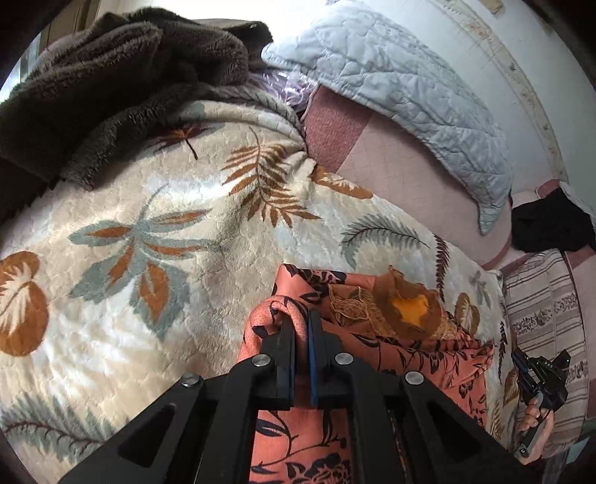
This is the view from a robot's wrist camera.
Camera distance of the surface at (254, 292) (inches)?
about 8.7 inches

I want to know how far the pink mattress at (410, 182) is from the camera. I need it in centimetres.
about 42.1 centimetres

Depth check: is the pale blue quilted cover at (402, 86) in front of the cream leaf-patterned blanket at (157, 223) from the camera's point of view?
nope

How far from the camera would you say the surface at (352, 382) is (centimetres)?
about 6.4 centimetres

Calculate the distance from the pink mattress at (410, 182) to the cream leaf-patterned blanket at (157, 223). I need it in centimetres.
about 45.6 centimetres

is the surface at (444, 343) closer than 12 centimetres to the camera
nope

